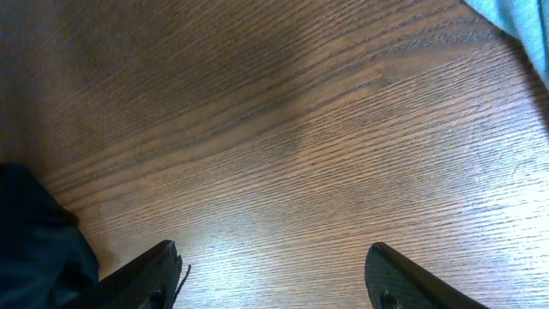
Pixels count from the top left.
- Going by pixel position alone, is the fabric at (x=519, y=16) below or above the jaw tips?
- In the image, the fabric at (x=519, y=16) is above the jaw tips.
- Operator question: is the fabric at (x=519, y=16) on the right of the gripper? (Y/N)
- Y
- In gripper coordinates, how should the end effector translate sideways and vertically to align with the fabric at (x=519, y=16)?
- In gripper coordinates, pointing the fingers straight at the fabric at (x=519, y=16) calls for a shift of 8.7 cm to the right and 7.5 cm up.
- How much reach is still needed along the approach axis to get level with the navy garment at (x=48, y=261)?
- Roughly 9.6 cm.
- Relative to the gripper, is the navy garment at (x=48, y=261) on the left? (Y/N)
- Y
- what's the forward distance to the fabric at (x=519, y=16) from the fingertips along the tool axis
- Looks like 3.8 cm.
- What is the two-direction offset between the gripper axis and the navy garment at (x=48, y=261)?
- Move 18.4 cm to the left and 10.3 cm down.
